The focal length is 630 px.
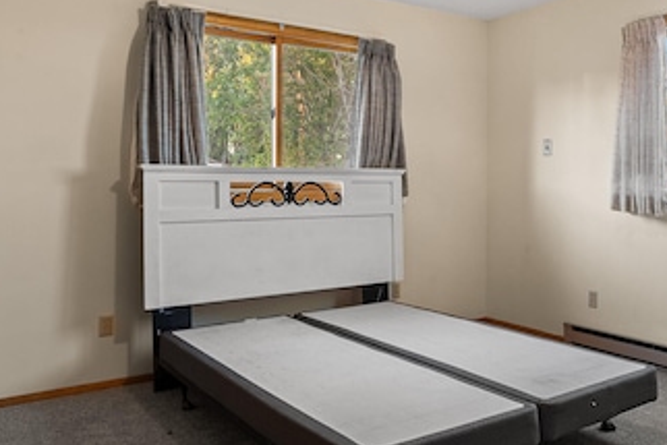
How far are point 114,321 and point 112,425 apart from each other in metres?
0.72

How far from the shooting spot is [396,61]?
450 centimetres

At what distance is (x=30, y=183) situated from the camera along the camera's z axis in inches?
138

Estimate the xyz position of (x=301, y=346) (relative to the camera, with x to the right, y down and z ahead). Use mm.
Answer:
(-138, 595, 3123)

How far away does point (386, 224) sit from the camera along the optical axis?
167 inches

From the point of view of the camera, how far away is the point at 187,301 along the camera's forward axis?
3612 mm

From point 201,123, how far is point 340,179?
91cm

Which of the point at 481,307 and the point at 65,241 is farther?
the point at 481,307

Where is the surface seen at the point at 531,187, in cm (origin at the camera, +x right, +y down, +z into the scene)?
(149, -27, 459)

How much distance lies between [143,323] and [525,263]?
266cm

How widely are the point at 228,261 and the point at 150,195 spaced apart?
567 millimetres

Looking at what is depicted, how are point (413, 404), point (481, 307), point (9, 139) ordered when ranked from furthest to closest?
point (481, 307)
point (9, 139)
point (413, 404)

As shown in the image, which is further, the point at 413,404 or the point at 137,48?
the point at 137,48

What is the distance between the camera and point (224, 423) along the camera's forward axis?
3.07m

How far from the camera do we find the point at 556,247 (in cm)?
437

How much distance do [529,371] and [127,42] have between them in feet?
9.13

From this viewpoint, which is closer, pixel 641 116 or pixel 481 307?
pixel 641 116

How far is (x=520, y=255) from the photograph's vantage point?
15.4 feet

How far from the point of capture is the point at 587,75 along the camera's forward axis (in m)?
4.09

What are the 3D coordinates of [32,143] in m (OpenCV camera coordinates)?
(-1.53, -0.41, 3.50)

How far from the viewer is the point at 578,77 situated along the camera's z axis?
13.6 feet

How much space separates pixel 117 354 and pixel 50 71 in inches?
61.8

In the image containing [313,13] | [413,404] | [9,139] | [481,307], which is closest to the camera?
[413,404]
